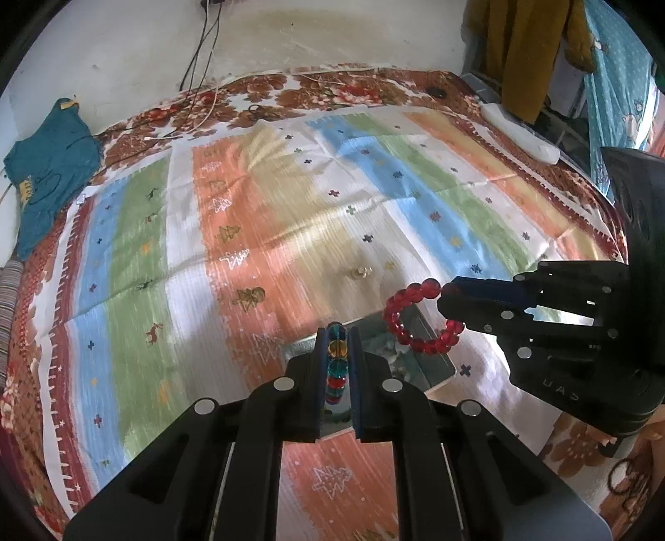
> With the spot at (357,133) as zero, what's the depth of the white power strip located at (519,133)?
Around 13.0 centimeters deeper.
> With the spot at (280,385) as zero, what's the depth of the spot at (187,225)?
Around 28.9 centimeters deeper.
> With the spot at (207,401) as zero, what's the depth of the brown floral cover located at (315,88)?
Around 65.2 centimeters deeper.
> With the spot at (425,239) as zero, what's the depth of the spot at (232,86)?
Around 28.4 centimeters deeper.
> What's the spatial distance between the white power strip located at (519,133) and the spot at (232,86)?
About 110.5 centimeters.
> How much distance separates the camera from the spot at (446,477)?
4.1 centimeters from the camera.
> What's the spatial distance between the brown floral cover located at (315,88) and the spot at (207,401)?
About 94.8 centimeters apart.
